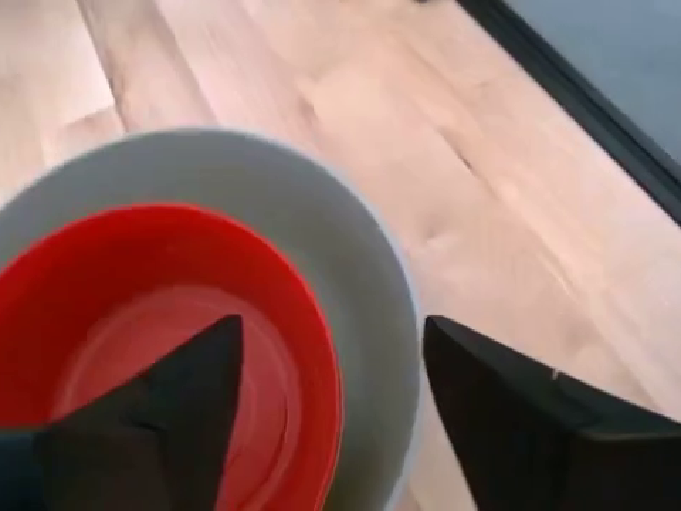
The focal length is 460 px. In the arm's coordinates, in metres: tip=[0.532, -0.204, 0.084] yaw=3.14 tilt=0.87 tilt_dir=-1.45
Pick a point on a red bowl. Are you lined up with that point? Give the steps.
Red bowl: at (128, 356)
Going straight down, the gripper lands at: (351, 407)
Gap right in the picture: about -0.076 m
Gap up in the picture: about 0.013 m
Picture right, in the arm's axes = (cos(yaw), sin(yaw)) = (cos(3.14), sin(3.14)) = (-1.000, 0.002)
Picture up, in the arm's axes = (-sin(yaw), cos(yaw)) = (-0.002, -1.000)
Move = gap right * picture right + gap up * picture up = -0.076 * (-1.000, 0.002) + 0.013 * (-0.002, -1.000) = (0.076, -0.013) m
Goal = tip + move = (0.532, -0.204) + (0.076, -0.013) = (0.608, -0.217) m
Distance to move = sqrt(0.076^2 + (-0.013)^2) = 0.077 m
Lined up (within 0.02 m)? 0.077 >= 0.02, so no
